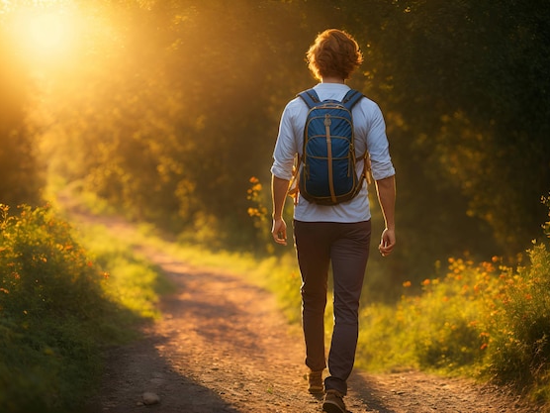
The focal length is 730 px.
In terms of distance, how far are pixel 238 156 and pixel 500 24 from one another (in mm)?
10768

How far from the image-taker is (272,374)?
596 cm

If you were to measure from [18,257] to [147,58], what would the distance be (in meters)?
4.08

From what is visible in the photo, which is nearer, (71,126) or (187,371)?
(187,371)

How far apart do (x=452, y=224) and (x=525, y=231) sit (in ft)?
14.0

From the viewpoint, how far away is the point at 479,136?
1098 centimetres

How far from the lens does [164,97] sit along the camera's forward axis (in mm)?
14033

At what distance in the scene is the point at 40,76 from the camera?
1027 cm

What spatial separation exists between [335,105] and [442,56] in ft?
13.6

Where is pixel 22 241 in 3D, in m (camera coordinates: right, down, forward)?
(-2.19, 0.30, 6.30)

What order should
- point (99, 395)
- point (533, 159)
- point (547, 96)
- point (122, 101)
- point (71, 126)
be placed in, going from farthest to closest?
1. point (71, 126)
2. point (122, 101)
3. point (533, 159)
4. point (547, 96)
5. point (99, 395)

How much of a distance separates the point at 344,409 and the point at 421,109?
5918mm

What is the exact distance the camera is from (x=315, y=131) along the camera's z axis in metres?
4.46

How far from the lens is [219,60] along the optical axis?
9.34 metres

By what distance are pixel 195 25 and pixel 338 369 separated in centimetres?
514

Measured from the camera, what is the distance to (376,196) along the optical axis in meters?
11.2

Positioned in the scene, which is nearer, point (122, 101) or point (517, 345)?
point (517, 345)

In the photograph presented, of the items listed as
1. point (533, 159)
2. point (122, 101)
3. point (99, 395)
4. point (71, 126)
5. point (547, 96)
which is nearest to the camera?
point (99, 395)

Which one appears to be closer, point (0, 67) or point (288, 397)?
point (288, 397)

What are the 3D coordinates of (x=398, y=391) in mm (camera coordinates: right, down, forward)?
(959, 1440, 5722)

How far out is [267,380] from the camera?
5.62 m

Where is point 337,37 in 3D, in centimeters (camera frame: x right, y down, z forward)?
(39, -106, 460)

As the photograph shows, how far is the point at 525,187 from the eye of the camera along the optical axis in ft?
34.7
